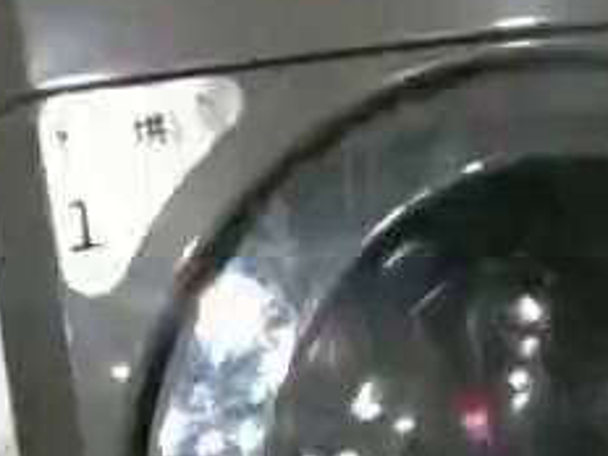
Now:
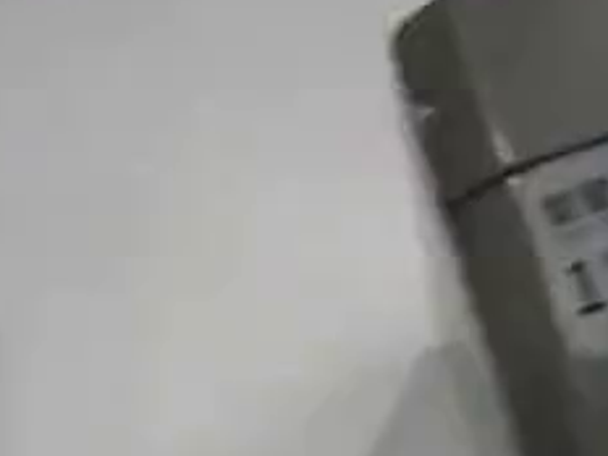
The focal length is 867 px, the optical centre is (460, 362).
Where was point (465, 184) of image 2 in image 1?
[3, 98]
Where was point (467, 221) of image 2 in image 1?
out of view
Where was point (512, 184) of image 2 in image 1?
[34, 108]
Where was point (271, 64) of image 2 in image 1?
out of view
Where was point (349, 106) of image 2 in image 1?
hidden
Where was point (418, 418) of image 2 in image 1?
hidden
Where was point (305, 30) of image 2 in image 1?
out of view
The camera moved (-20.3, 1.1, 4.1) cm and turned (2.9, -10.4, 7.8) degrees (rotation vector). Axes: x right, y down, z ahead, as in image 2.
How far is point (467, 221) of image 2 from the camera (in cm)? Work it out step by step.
Match in image 1: out of view, so can't triangulate
Depth ≈ 52.7 cm
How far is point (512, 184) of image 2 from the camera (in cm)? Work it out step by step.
Match in image 1: (34, 108)
Lens distortion: small
Without the rotation = (34, 108) rotated by (-2.9, 10.4, -7.8) degrees = (194, 216)
Shift in x = 194 - 512 = -318 px
Pixels from centre = 194 - 460 = -266 px
Depth = (focal length · move right - pixels from centre · move ahead) / shift = (867 · (-20.3) - (-266) · 4.1) / (-318) = (-17600.1 - (-1090.6)) / (-318) = -16509.5 / (-318) = 51.9 cm
